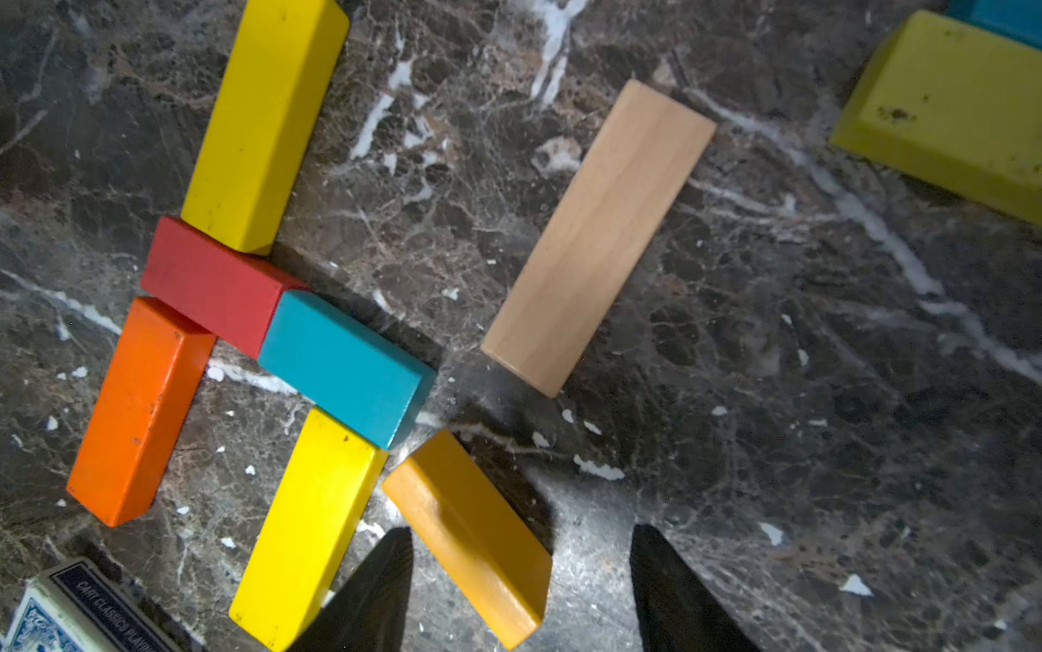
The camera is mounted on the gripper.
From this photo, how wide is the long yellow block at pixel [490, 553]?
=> 3 centimeters
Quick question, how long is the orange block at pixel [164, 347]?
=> 9 centimeters
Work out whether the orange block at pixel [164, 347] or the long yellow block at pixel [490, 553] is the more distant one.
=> The orange block
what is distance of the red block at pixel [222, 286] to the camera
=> 14 centimeters
